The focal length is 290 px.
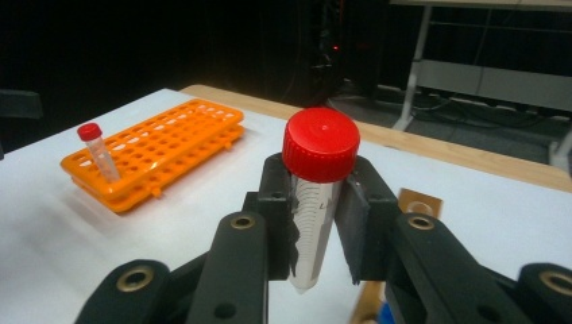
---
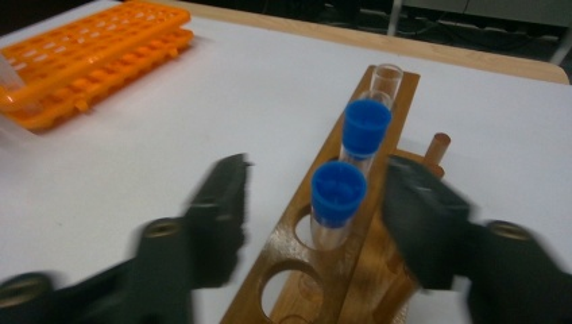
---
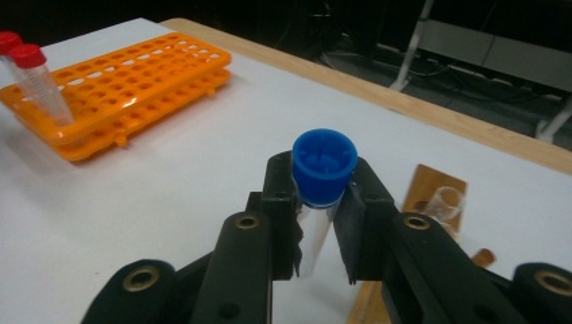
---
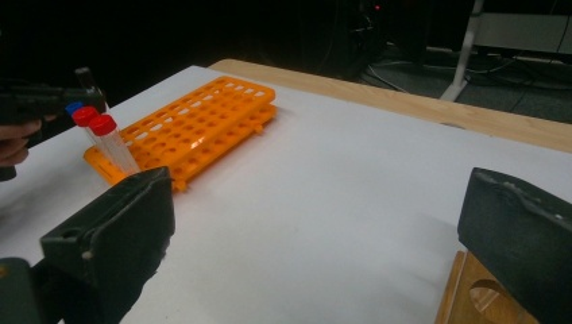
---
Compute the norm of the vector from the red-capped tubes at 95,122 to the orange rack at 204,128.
12.8 cm
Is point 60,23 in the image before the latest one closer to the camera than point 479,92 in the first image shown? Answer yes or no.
yes
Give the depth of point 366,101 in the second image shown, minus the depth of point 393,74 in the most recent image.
-172.1 cm
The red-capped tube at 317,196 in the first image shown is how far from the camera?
8.6 cm
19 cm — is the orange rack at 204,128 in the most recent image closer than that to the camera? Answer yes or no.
no
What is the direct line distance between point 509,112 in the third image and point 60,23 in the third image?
212.2 cm
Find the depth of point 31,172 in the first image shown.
45.1 cm
